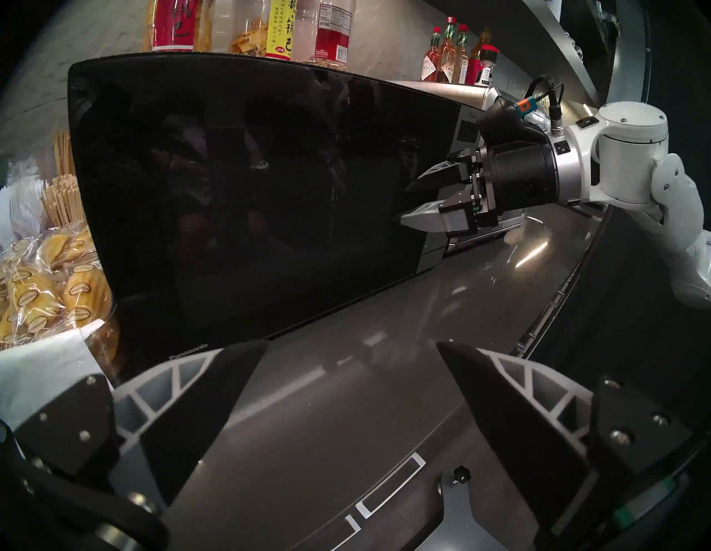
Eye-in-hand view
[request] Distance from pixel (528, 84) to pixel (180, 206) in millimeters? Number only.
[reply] 1752
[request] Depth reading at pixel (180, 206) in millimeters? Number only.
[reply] 195
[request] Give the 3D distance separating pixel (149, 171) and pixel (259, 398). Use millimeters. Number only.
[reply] 233
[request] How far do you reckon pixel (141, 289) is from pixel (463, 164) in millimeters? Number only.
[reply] 374
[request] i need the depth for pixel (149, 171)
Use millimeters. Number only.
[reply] 168
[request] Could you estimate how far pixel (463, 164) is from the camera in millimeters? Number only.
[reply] 332
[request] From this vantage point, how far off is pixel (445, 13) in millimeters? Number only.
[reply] 678
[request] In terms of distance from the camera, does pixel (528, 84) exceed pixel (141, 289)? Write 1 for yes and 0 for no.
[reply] 1
